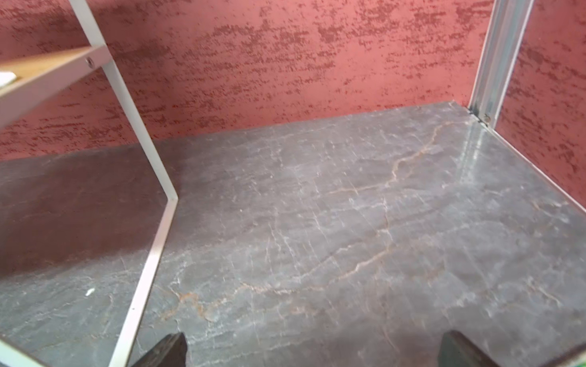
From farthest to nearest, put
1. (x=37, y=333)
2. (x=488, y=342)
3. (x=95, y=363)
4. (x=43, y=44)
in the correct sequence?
(x=43, y=44)
(x=37, y=333)
(x=95, y=363)
(x=488, y=342)

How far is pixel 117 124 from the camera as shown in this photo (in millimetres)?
492

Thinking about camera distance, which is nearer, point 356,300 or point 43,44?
point 356,300

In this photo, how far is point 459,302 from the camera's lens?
186 mm

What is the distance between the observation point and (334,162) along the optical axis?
34.6 cm

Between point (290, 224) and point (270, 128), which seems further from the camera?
point (270, 128)

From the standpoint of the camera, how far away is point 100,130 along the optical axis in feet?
1.641

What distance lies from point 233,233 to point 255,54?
0.895 feet

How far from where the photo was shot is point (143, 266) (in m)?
0.264

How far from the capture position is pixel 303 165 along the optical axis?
0.352 meters

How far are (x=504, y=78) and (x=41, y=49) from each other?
0.697 m

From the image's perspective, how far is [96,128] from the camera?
19.66 inches

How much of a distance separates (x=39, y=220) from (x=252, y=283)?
0.304 m

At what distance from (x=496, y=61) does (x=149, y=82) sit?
536 millimetres

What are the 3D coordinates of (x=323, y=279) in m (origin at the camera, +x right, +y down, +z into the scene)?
(0.026, 0.075, 0.221)

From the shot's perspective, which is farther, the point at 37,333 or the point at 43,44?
the point at 43,44

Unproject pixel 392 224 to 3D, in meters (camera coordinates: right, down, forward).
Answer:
(0.097, 0.037, 0.253)

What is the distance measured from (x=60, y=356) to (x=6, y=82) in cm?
18.0

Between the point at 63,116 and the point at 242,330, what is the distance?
0.504 meters

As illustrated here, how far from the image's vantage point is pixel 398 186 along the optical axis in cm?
29.3

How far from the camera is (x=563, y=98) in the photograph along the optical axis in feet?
0.998

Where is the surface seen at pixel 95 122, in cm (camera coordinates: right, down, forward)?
(-34.2, -9.7, 49.3)

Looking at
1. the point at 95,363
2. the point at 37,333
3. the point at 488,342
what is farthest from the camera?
the point at 37,333
